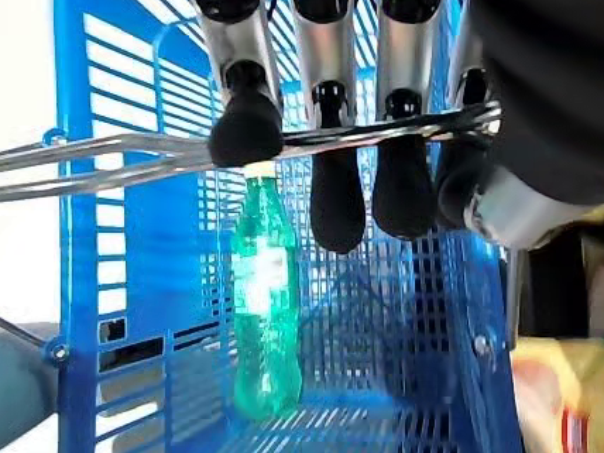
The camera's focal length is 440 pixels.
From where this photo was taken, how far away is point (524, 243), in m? 0.10
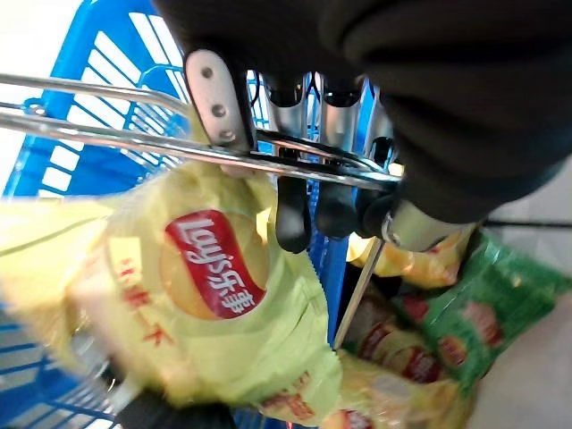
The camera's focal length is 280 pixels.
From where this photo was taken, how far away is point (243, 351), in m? 0.13
